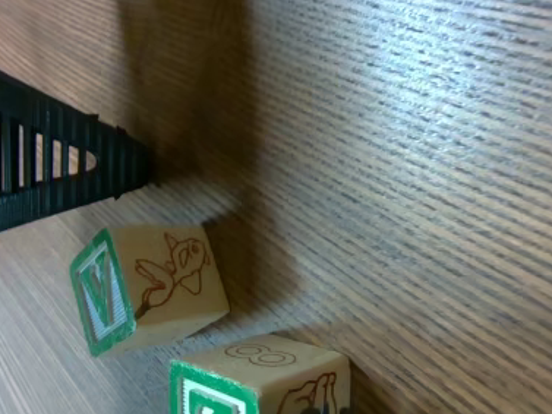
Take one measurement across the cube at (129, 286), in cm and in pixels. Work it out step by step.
Actual size ≈ 4.0 cm
Edge pixels: (76, 300), (213, 266)
Size in pixels = sqrt((213 - 76)^2 + (300 - 266)^2) = 141 px
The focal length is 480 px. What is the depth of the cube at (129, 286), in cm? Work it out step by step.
Depth = focal length * actual size / size in pixels = 480 * 4.0 / 141 = 13.6 cm
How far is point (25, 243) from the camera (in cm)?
23.6
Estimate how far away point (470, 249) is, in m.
0.093
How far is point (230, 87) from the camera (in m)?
0.133
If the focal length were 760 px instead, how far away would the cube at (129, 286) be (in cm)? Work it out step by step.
Depth = focal length * actual size / size in pixels = 760 * 4.0 / 141 = 21.6 cm
